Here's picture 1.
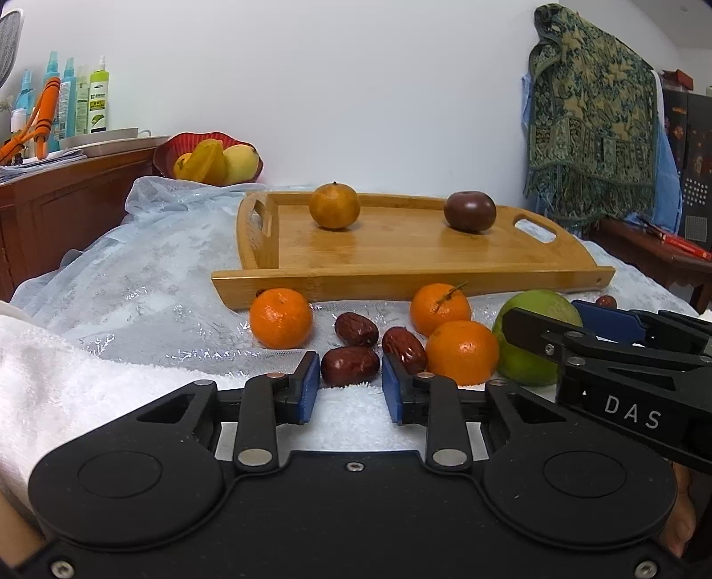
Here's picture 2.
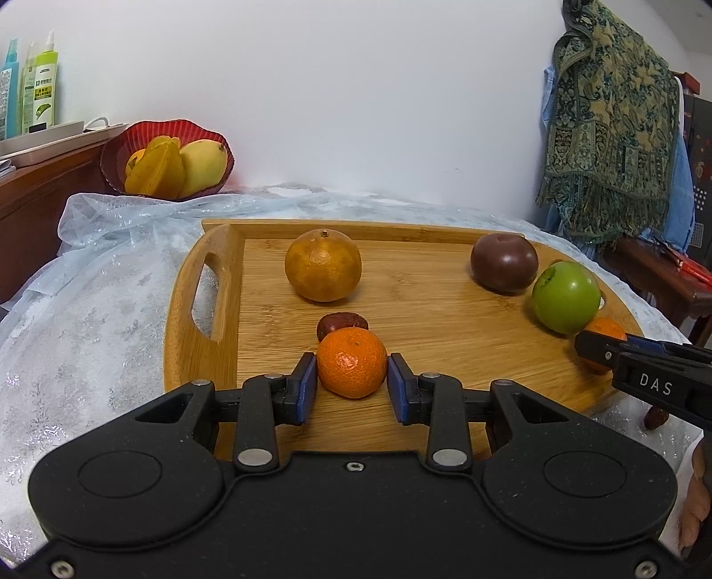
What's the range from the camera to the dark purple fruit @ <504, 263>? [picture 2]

266 millimeters

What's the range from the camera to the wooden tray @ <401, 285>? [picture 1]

223 millimeters

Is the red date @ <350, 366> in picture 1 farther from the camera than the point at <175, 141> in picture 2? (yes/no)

No

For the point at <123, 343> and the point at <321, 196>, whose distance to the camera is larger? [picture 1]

The point at <321, 196>

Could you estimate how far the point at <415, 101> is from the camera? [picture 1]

712 millimeters

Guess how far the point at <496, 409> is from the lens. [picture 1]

81 millimeters

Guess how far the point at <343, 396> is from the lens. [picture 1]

145 millimeters

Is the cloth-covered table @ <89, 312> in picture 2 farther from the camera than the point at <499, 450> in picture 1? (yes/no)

Yes

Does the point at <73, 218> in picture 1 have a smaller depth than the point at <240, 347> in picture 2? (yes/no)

No

